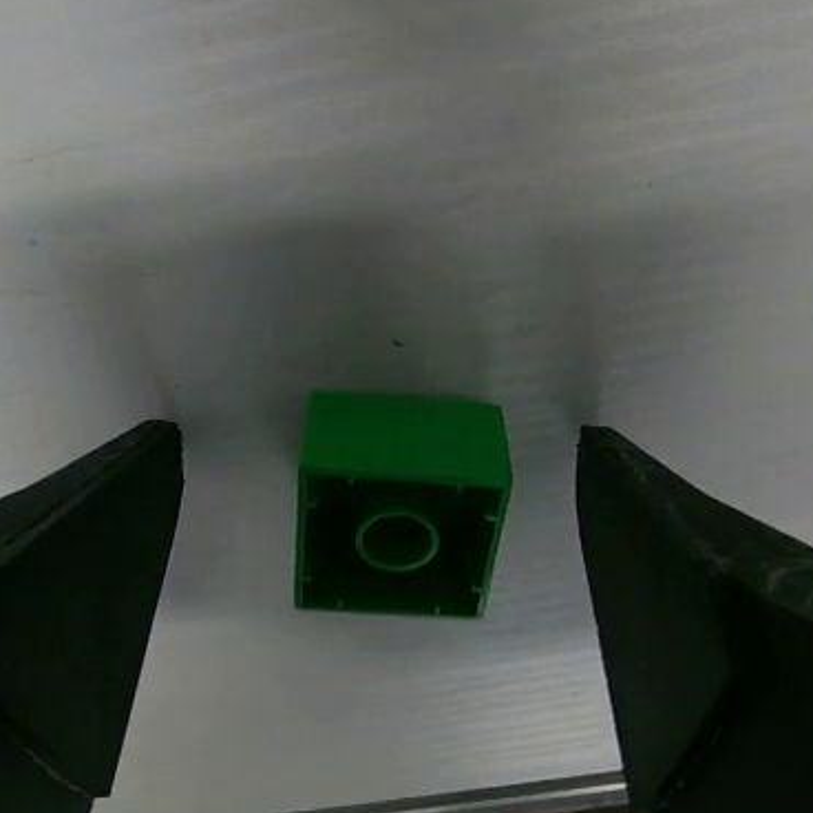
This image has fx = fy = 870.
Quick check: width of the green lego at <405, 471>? 3.1 cm
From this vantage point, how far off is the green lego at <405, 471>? 12.8 cm
